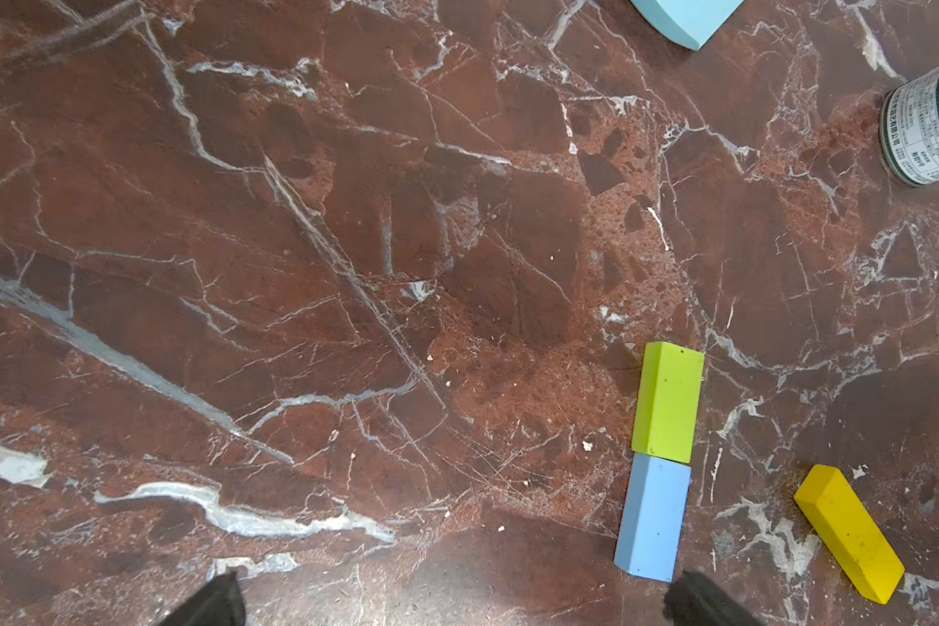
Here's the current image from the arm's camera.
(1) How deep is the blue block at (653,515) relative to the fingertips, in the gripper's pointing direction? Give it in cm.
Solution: 10.9 cm.
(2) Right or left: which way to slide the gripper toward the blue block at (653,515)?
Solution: Right.
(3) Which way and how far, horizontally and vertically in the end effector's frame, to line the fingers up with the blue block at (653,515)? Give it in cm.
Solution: Right: 10.7 cm, down: 9.2 cm.
